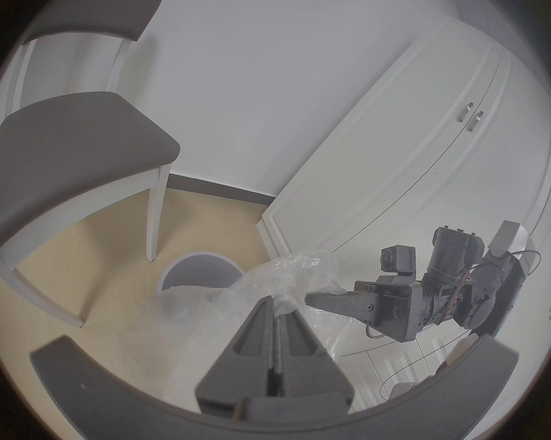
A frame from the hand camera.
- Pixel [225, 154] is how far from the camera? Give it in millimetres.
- 713 mm
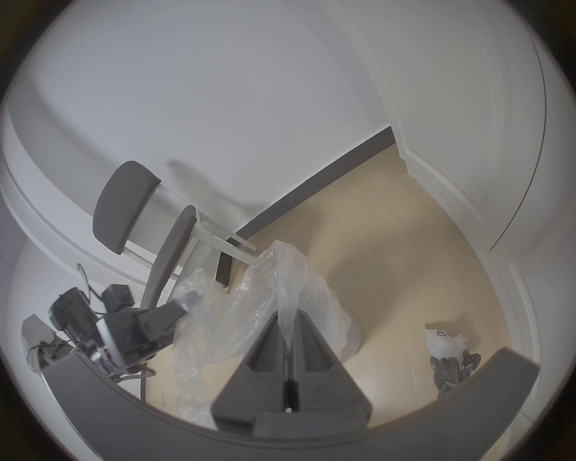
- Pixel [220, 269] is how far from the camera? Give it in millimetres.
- 891 mm
